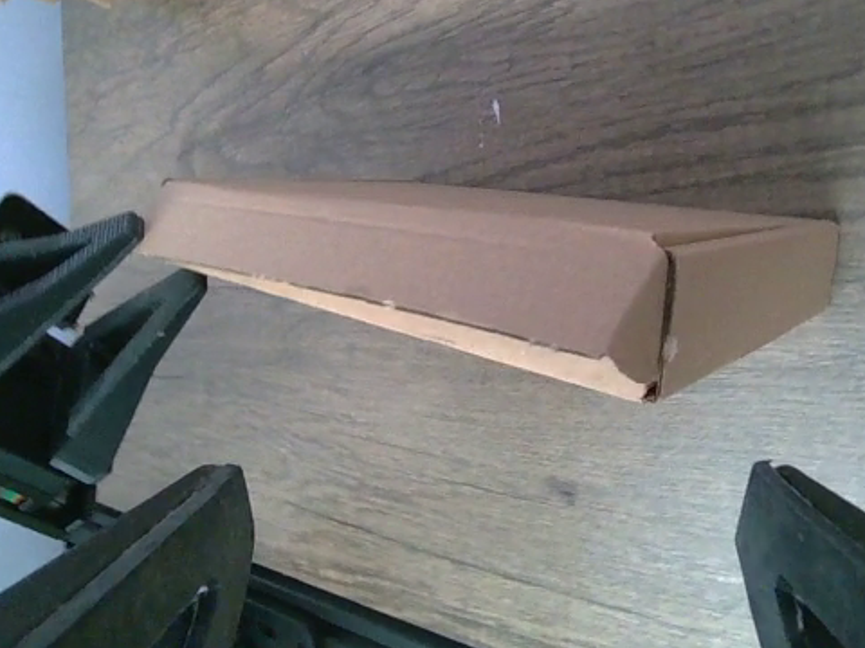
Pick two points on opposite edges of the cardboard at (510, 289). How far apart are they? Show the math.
True span ~ 20.7 cm
Edge pixels: (147, 254), (807, 318)
Span in the image = sqrt((807 - 147)**2 + (318 - 254)**2) = 663 px
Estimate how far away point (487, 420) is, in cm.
33.6
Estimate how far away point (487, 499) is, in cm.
33.7
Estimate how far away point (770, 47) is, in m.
0.249
